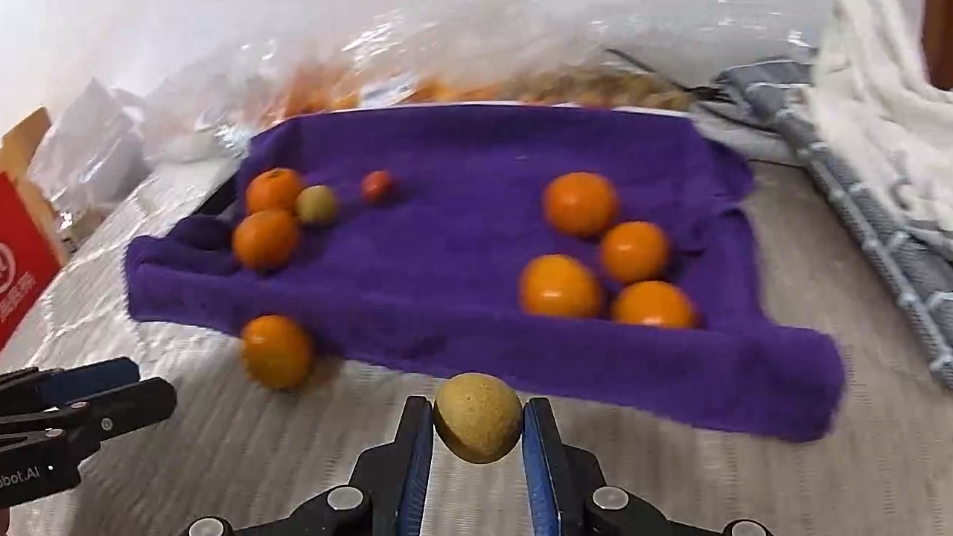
Which side of the image centre is crowded by the small fruit near (275, 347), right or left? left
If a robot misplaced the small fruit near (275, 347) onto the small orange near (581, 205)'s location, which direction in the image fixes it, right or left? left
